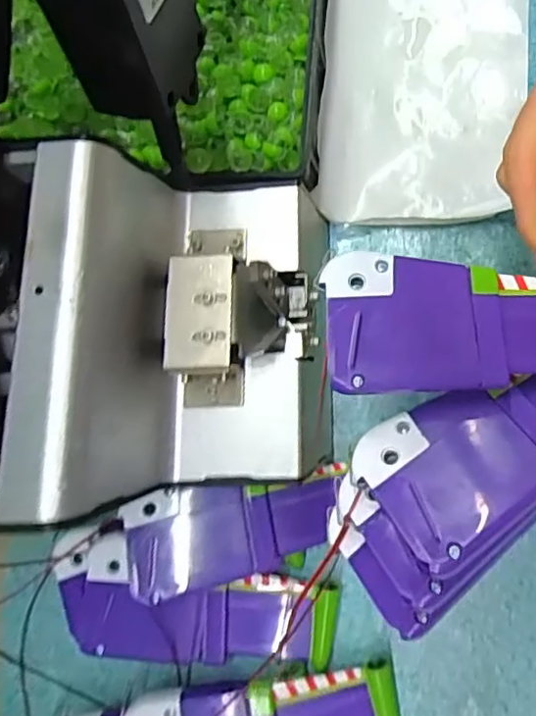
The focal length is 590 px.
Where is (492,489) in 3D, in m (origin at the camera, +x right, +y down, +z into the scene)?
(0.075, 0.042, 0.199)

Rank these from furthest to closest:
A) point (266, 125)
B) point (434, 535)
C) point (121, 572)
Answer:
point (121, 572) > point (266, 125) > point (434, 535)

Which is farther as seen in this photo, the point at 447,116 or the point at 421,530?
the point at 447,116

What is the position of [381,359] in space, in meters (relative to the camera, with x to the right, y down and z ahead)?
(0.041, -0.001, 0.209)

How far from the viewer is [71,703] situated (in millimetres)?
360

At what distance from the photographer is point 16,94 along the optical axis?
0.337 metres

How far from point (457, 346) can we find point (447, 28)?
0.717 ft

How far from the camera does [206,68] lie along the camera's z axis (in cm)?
31.9

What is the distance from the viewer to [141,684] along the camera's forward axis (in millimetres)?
358

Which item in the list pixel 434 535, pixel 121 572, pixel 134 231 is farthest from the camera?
pixel 121 572

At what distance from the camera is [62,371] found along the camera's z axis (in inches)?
8.15

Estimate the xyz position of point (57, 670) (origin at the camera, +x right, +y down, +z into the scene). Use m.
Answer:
(-0.098, 0.147, 0.366)

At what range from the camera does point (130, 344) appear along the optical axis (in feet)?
0.878

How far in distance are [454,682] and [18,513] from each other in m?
0.219

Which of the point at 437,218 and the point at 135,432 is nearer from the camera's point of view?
the point at 135,432

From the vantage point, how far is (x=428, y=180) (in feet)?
1.014

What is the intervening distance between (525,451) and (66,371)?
152 mm

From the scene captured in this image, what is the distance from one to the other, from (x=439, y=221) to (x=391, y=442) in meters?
0.143

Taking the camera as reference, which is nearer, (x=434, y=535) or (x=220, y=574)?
(x=434, y=535)

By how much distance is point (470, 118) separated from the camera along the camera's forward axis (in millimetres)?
302

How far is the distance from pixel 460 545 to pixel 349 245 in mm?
181

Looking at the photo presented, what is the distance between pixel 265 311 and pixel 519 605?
0.190 meters

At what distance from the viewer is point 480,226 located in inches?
12.01
